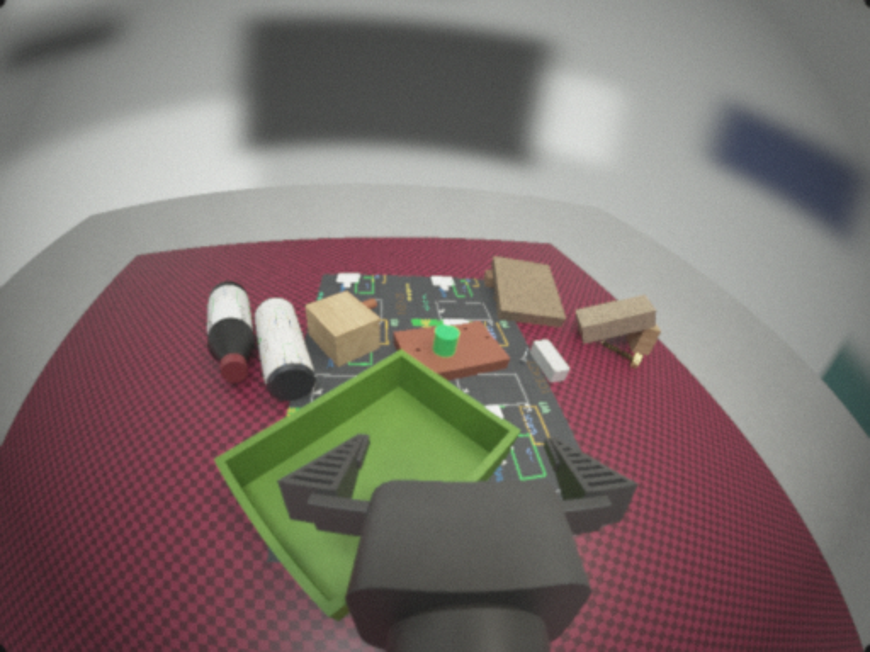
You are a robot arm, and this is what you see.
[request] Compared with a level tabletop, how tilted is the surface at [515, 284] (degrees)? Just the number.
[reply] 11
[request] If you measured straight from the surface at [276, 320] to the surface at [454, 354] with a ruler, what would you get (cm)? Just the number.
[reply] 21
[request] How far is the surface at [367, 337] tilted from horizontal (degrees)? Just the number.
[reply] 90
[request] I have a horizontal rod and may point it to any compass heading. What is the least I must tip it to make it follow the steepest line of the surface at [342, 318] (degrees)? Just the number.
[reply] 0
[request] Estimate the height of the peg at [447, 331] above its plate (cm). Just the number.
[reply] 3
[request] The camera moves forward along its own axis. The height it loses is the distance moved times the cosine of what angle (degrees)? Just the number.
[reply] 54
